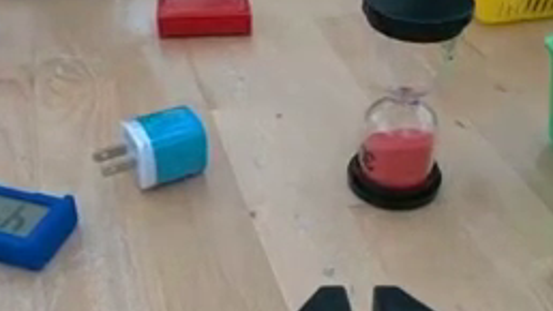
Input: what is distance between the red-sand hourglass at x=399, y=93 and the blue plug at x=155, y=146
In cm, please. Answer in a sentence.
Output: My estimate is 11.4 centimetres.
Input: how far apart the surface at x=277, y=31 and the surface at x=168, y=299
In cm, please. Tell me briefly.
Output: About 24.6 centimetres.
Input: Would you say the blue plug at x=155, y=146 is behind the surface at x=457, y=93, depth-wise, from the camera's view?
Output: no
